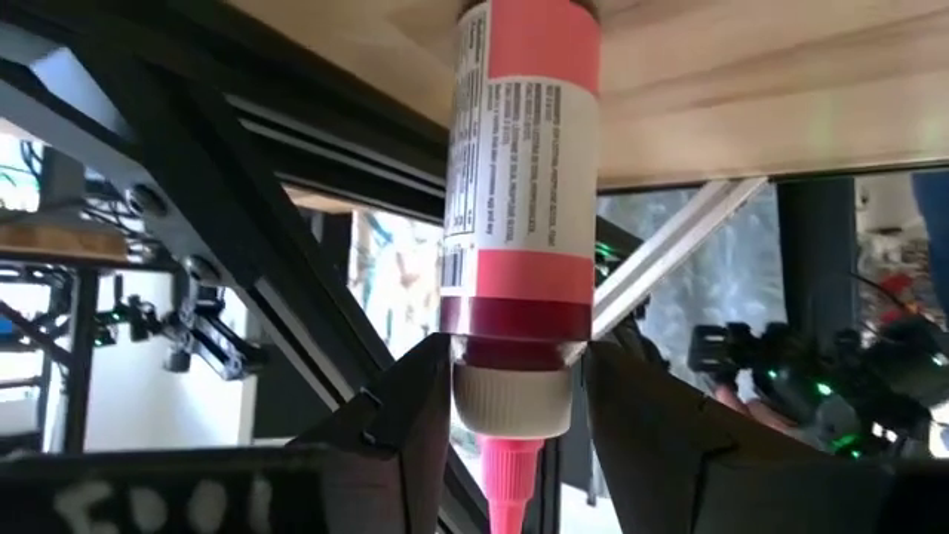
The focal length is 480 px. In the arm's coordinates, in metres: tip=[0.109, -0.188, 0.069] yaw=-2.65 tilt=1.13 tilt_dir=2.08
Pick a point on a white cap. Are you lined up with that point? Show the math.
White cap: at (510, 399)
Where the gripper would land if lowered straight down: (523, 355)
Offset right in the picture ≈ -0.004 m
Offset up in the picture ≈ 0.010 m (measured in the arm's xy plane; from this camera angle, the point appears below the landing spot)
Picture right, in the arm's axes = (cos(yaw), sin(yaw)) = (cos(-2.65), sin(-2.65)) = (-0.882, -0.472)
Picture up, in the arm's axes = (-sin(yaw), cos(yaw)) = (0.472, -0.882)
Move = offset right × picture right + offset up × picture up = -0.004 × (-0.882, -0.472) + 0.010 × (0.472, -0.882) = (0.008, -0.007) m
Goal = tip + move = (0.109, -0.188) + (0.008, -0.007) = (0.117, -0.195) m
Length of the move = √(0.008² + (-0.007)²) = 0.011 m
Lined up (within 0.02 m)? 0.011 < 0.02, so yes
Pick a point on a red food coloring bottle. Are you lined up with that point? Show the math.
Red food coloring bottle: at (528, 163)
Where the gripper would land if lowered straight down: (523, 355)
Offset right in the picture ≈ 0.002 m
Offset up in the picture ≈ 0.012 m
Picture right, in the arm's axes = (cos(yaw), sin(yaw)) = (cos(-2.65), sin(-2.65)) = (-0.882, -0.472)
Picture up, in the arm's axes = (-sin(yaw), cos(yaw)) = (0.472, -0.882)
Move = offset right × picture right + offset up × picture up = 0.002 × (-0.882, -0.472) + 0.012 × (0.472, -0.882) = (0.004, -0.012) m
Goal = tip + move = (0.109, -0.188) + (0.004, -0.012) = (0.113, -0.200) m
Length of the move = √(0.004² + (-0.012)²) = 0.013 m
Lined up (within 0.02 m)? 0.013 < 0.02, so yes
